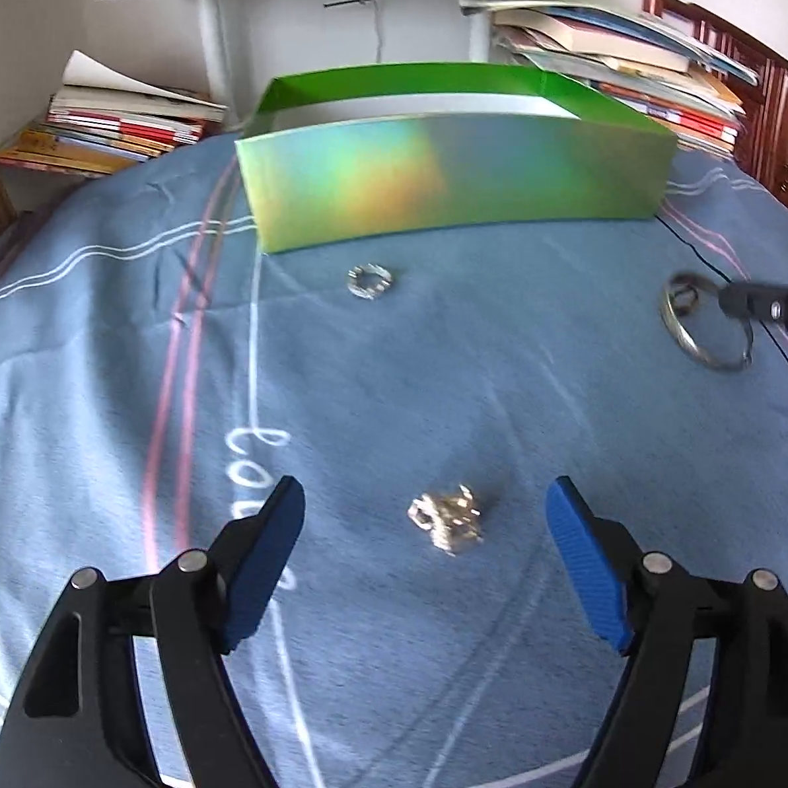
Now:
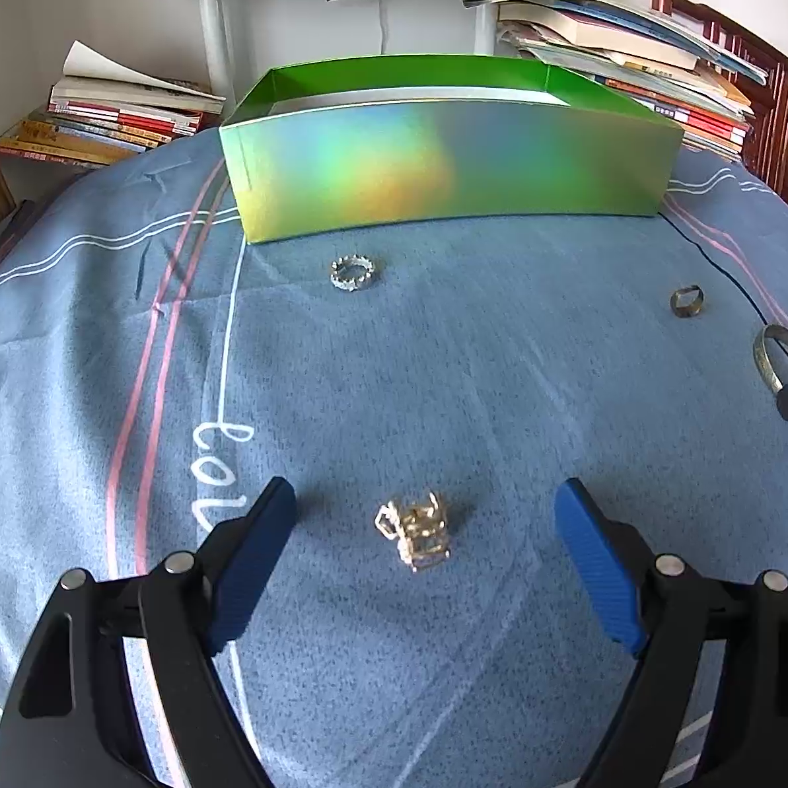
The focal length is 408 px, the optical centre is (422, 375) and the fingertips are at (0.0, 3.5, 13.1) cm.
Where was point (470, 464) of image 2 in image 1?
[493, 459]
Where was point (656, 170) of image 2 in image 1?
[653, 176]
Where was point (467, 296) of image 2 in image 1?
[480, 302]
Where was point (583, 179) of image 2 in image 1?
[583, 186]
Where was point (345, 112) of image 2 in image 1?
[358, 127]
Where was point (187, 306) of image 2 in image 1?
[209, 316]
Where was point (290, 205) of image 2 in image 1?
[306, 216]
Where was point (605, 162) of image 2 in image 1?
[604, 170]
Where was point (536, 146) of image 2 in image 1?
[538, 156]
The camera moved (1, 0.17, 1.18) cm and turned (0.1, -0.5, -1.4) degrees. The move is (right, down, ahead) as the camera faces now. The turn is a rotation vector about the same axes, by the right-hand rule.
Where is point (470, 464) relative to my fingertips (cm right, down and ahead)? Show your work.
In image 1: (493, 459)
Lens distortion: small
Without the rotation = (493, 459) rotated by (-0.1, 0.5, 1.4) degrees = (495, 462)
Shift in x = 495 - 470 = 25 px
Pixels from centre = 495 - 422 = 73 px
Depth = (focal length * move right - pixels from centre * move ahead) / shift = (408 * 1 - 73 * 1.18) / 25 = (408 - 86.14) / 25 = 321.86 / 25 = 12.9 cm
Right of the camera = (x - centre x) * depth / focal length = (470 - 422) * 12.9 / 408 = 1.5 cm
Down from the camera = (y - centre y) * depth / focal length = (464 - 375) * 12.9 / 408 = 2.8 cm
From the fingertips = (right, down, depth) - fingertips = (1.5, 2.8, 12.9) - (0.0, 3.5, 13.1) = (1.5, -0.7, -0.2) cm
Between the fingers? yes
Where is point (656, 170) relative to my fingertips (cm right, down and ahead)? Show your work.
In image 1: (653, 176)
Lens distortion: too large to triangulate
Estimated depth: about 21.1 cm
Right of the camera: about 15.4 cm
Down from the camera: about -13.5 cm
From the fingertips = (right, down, depth) - fingertips = (15.4, -13.5, 21.1) - (0.0, 3.5, 13.1) = (15.4, -17.0, 8.0) cm
Between the fingers? no
